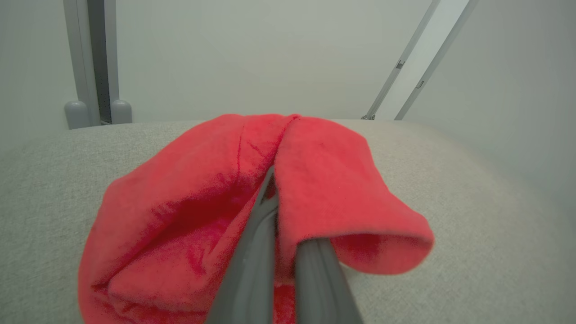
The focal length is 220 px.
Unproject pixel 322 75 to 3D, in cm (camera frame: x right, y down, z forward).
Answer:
(13.3, -31.5, 82.2)

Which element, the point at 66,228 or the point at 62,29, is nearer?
the point at 66,228

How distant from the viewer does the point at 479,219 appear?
0.308 m

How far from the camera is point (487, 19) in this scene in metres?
0.809

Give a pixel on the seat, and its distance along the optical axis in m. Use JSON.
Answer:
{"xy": [450, 203], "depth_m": 0.318}

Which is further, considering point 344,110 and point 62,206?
point 344,110

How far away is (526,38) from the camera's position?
71.1 centimetres

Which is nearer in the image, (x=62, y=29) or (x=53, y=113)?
(x=62, y=29)

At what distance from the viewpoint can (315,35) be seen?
68.8 centimetres

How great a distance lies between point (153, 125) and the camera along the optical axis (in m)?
0.299

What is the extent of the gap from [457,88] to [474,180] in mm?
721

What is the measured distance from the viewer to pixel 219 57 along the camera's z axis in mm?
564

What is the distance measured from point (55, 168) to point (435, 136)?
0.732 m

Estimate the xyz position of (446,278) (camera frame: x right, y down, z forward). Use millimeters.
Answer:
(151, 113, 202)

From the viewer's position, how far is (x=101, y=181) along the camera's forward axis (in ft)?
0.615

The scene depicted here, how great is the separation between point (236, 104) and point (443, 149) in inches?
22.72

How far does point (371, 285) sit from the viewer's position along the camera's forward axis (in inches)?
6.80

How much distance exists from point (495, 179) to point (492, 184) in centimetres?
5.5
